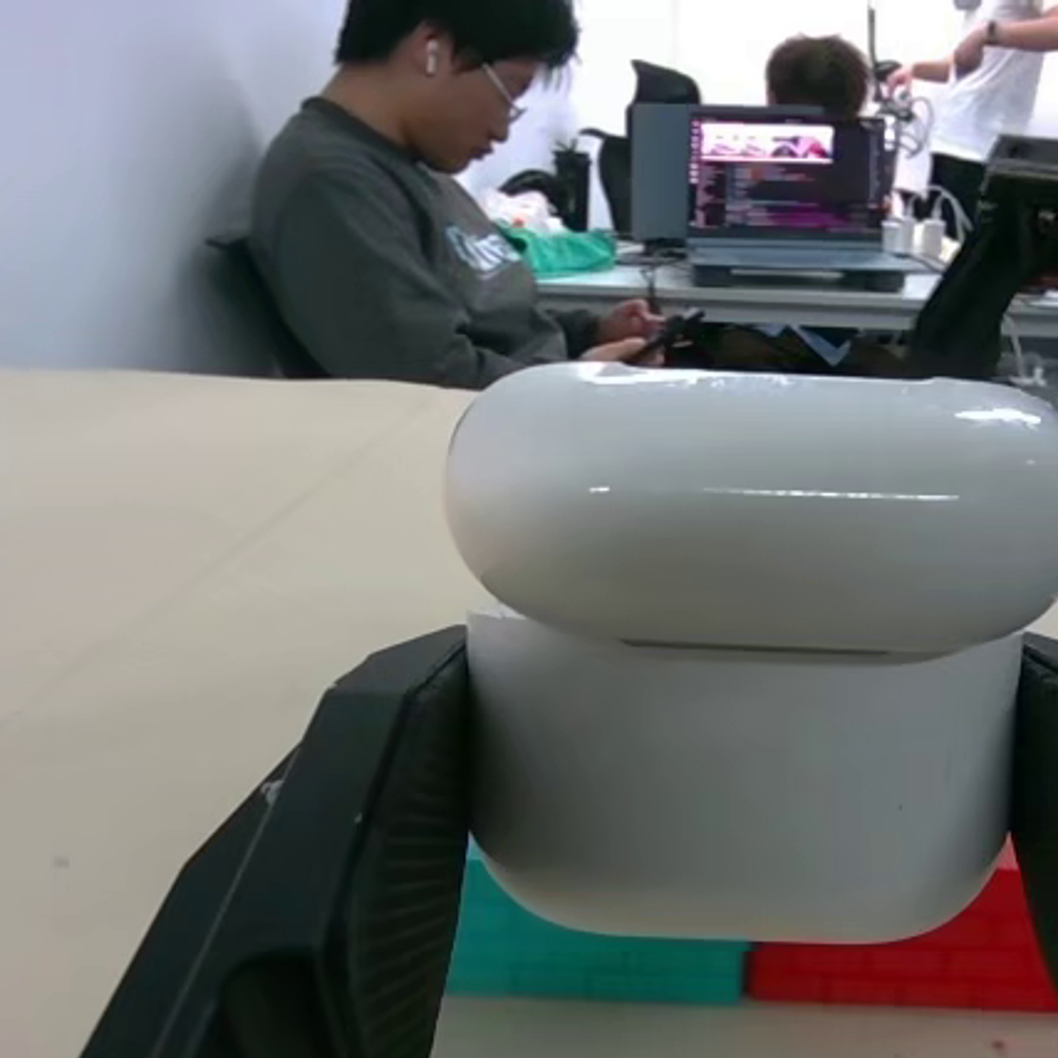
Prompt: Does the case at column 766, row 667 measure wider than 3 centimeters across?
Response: yes

